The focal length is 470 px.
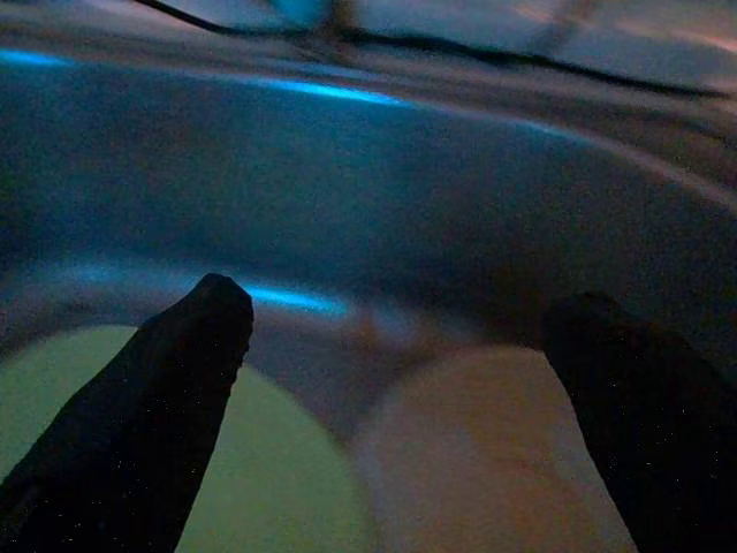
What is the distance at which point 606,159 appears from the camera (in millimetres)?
247

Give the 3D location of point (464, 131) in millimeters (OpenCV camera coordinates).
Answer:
(59, -80, 271)

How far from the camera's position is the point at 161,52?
0.932 feet

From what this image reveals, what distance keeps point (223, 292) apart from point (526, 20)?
32.2 centimetres

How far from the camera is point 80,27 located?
30.0 cm

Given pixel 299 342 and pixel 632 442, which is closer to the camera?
pixel 632 442

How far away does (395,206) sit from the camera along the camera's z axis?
0.301 meters

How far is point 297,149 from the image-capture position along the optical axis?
289 mm

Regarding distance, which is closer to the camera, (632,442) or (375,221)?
(632,442)

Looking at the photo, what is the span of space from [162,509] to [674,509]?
0.072 meters

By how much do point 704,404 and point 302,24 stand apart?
324mm

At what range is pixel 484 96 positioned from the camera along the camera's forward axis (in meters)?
0.286

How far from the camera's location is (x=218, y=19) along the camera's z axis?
32.1 centimetres

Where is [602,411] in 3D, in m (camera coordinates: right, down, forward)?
(0.041, 0.025, 0.080)

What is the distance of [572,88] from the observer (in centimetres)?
31.5

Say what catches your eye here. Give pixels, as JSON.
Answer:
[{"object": "white plate", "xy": [495, 462]}]

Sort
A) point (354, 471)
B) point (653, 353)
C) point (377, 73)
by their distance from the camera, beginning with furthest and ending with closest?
point (377, 73) → point (354, 471) → point (653, 353)

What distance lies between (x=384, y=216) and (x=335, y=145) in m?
0.055
